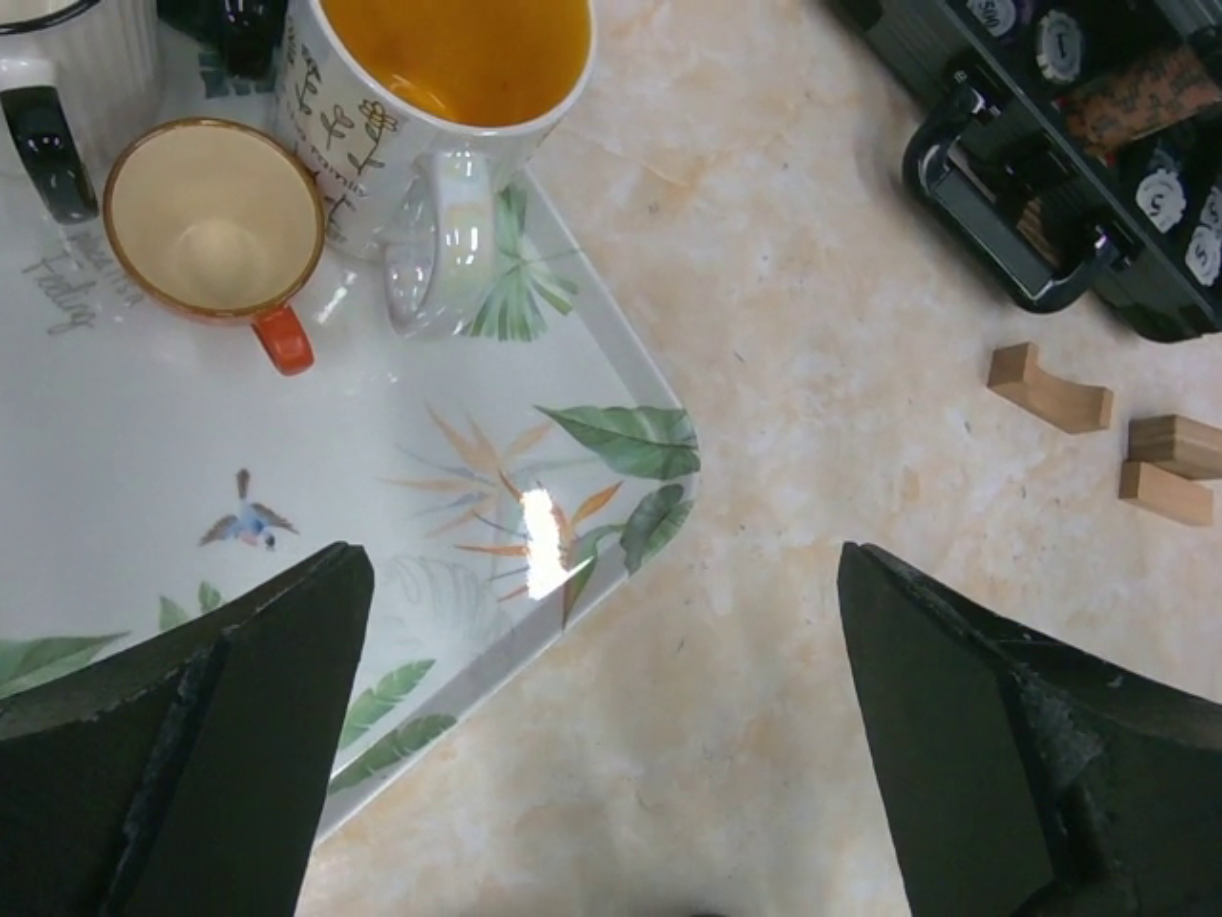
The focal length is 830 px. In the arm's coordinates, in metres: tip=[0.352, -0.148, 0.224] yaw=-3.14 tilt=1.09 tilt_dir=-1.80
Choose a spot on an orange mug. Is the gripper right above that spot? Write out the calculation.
Orange mug: pixel (214, 211)
Going straight down, the gripper lands at: (401, 584)
Error right in the image ≈ -0.079 m
Error up in the image ≈ 0.135 m
Image right, in the arm's axes = (cos(yaw), sin(yaw)) = (cos(-3.14), sin(-3.14)) = (-1.000, -0.002)
Image up, in the arm's axes = (-sin(yaw), cos(yaw)) = (0.002, -1.000)
Move = error right · image right + error up · image up = -0.079 · (-1.000, -0.002) + 0.135 · (0.002, -1.000) = (0.079, -0.135) m
New position = tip + move = (0.352, -0.148) + (0.079, -0.135) = (0.431, -0.283) m
Distance to move = √(0.079² + (-0.135)²) = 0.156 m
Lined up (within 0.02 m)? 0.156 ≥ 0.02, so no
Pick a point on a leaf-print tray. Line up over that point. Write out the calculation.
Leaf-print tray: pixel (62, 469)
Going straight down, the gripper lands at: (401, 584)
Error right in the image ≈ -0.120 m
Error up in the image ≈ 0.038 m
Image right, in the arm's axes = (cos(yaw), sin(yaw)) = (cos(-3.14), sin(-3.14)) = (-1.000, -0.002)
Image up, in the arm's axes = (-sin(yaw), cos(yaw)) = (0.002, -1.000)
Move = error right · image right + error up · image up = -0.120 · (-1.000, -0.002) + 0.038 · (0.002, -1.000) = (0.120, -0.038) m
New position = tip + move = (0.352, -0.148) + (0.120, -0.038) = (0.472, -0.186) m
Distance to move = √(0.120² + (-0.038)²) = 0.126 m
Lined up before the move (within 0.02 m)? 0.126 ≥ 0.02, so no
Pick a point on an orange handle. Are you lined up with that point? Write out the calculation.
Orange handle: pixel (281, 333)
Going straight down, the gripper lands at: (401, 584)
Error right in the image ≈ -0.053 m
Error up in the image ≈ 0.080 m
Image right, in the arm's axes = (cos(yaw), sin(yaw)) = (cos(-3.14), sin(-3.14)) = (-1.000, -0.002)
Image up, in the arm's axes = (-sin(yaw), cos(yaw)) = (0.002, -1.000)
Move = error right · image right + error up · image up = -0.053 · (-1.000, -0.002) + 0.080 · (0.002, -1.000) = (0.053, -0.080) m
New position = tip + move = (0.352, -0.148) + (0.053, -0.080) = (0.405, -0.228) m
Distance to move = √(0.053² + (-0.080)²) = 0.096 m
Lined up (within 0.02 m)? 0.096 ≥ 0.02, so no
